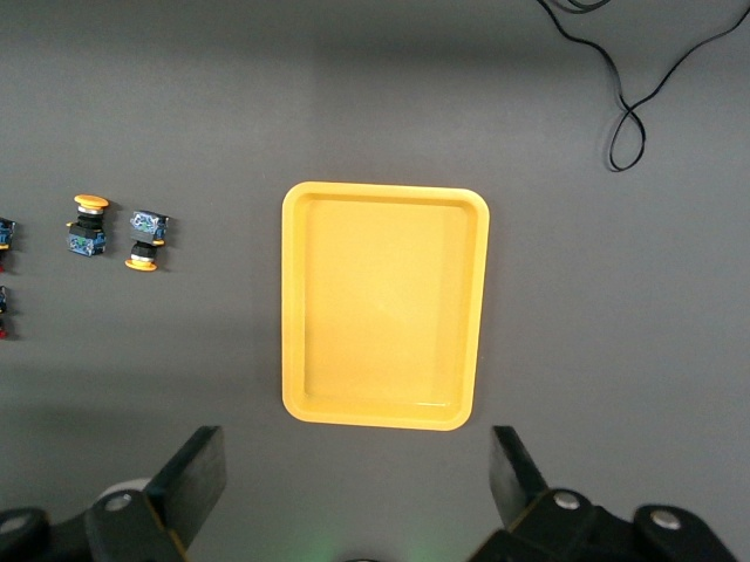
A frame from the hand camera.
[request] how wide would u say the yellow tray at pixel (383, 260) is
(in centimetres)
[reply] 26.4 cm.
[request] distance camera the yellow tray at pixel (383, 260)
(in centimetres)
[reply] 62.1 cm.
